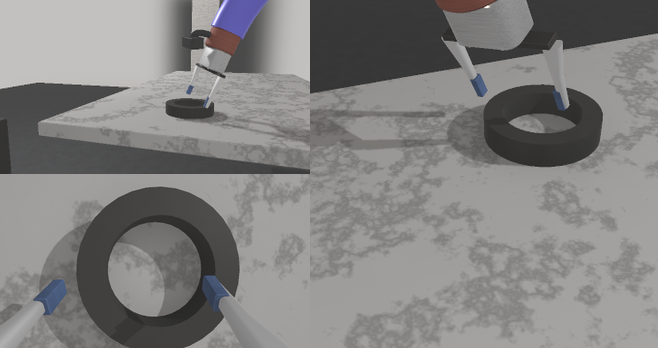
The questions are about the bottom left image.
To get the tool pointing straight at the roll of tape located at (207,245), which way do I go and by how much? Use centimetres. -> Shift 5.1 centimetres right and 1.7 centimetres up.
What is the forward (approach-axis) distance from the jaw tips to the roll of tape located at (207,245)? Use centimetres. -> Something like 2.8 centimetres.
